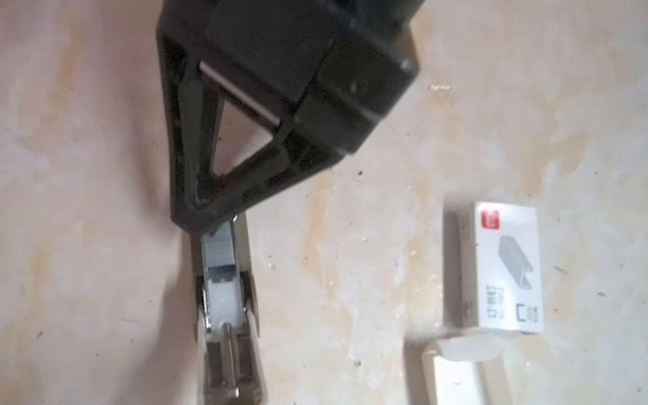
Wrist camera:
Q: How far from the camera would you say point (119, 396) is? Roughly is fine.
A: 166 millimeters
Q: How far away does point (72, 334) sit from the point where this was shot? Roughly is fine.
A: 168 millimeters
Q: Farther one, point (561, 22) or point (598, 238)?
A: Point (561, 22)
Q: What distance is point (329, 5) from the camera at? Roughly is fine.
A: 94 millimeters
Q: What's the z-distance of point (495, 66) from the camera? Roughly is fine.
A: 257 millimeters
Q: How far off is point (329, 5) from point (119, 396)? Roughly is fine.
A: 165 millimeters
